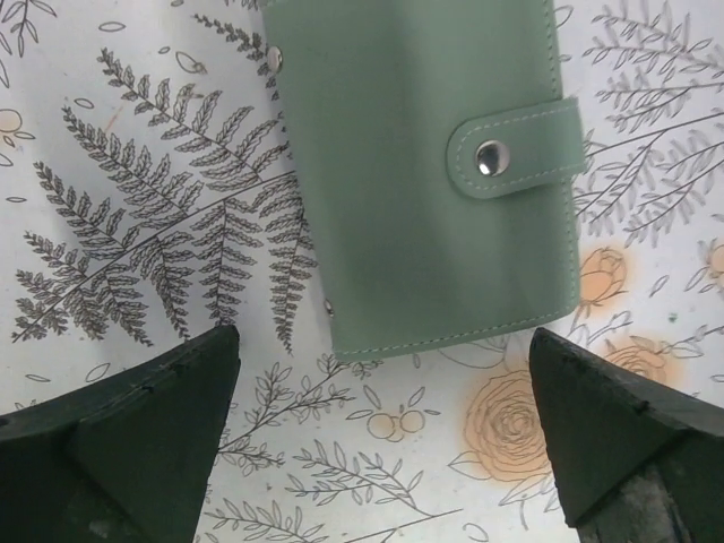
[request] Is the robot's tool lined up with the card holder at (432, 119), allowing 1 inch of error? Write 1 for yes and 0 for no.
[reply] 0
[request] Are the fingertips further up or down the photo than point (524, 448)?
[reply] Up.
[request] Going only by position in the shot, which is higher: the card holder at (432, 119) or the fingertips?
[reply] The card holder at (432, 119).
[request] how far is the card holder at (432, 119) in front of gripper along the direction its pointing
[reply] 1.5 inches.
